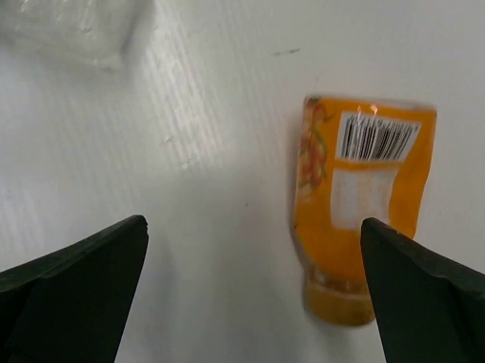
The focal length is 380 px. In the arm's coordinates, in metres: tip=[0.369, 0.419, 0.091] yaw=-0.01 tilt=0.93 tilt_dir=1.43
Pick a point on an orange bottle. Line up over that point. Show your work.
Orange bottle: pixel (365, 153)
Where the gripper would land: (236, 216)
Offset right in the picture ~ 0.047 m
Offset up in the picture ~ 0.029 m
Picture right, in the arm's axes = (cos(yaw), sin(yaw)) = (cos(-0.01), sin(-0.01)) = (1.000, -0.010)
Picture up, in the arm's axes = (-sin(yaw), cos(yaw)) = (0.010, 1.000)
Move = offset right * picture right + offset up * picture up = 0.047 * (1.000, -0.010) + 0.029 * (0.010, 1.000) = (0.047, 0.029) m
Target = tip + move = (0.369, 0.419) + (0.047, 0.029) = (0.416, 0.448) m
Distance to move = sqrt(0.047**2 + 0.029**2) = 0.055 m
Already lined up (within 0.02 m)? 0.055 >= 0.02, so no
